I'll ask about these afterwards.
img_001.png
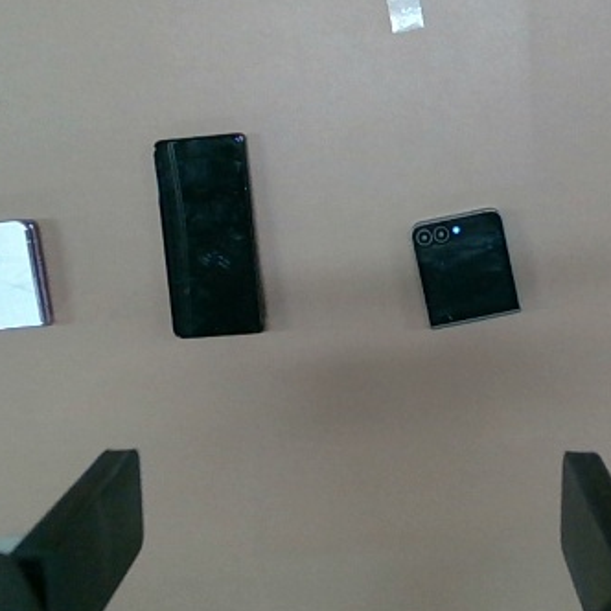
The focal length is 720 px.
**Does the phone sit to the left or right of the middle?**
left

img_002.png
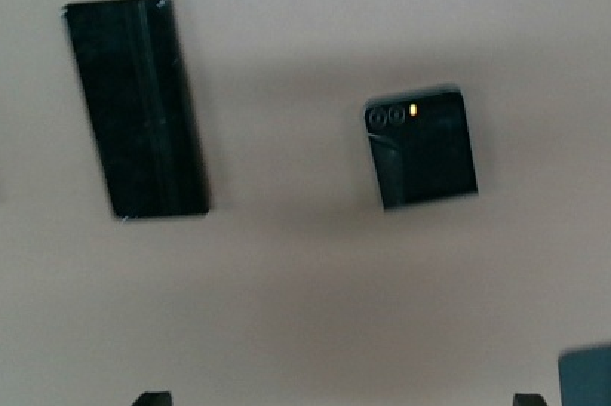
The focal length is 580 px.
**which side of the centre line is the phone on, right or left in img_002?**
right

